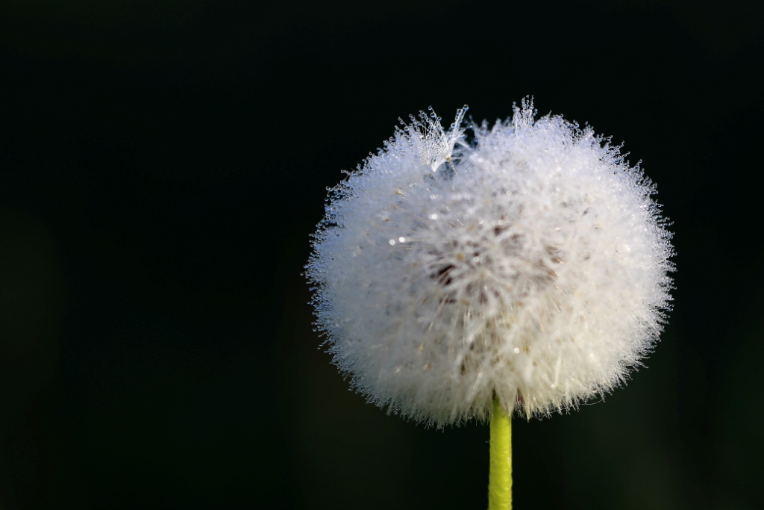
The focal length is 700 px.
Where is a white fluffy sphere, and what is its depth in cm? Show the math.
Location: (489, 268)
Endpoints: (315, 293), (670, 244)
Span in the image = √((670 - 315)² + (293 - 244)²) = 358 px
True span ≈ 4.4 cm
Depth = focal length · true span / span in the image = 700 · 4.4 / 358 = 8.6 cm
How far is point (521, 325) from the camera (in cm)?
8.1
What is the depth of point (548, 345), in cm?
8.3
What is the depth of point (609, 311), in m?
0.086
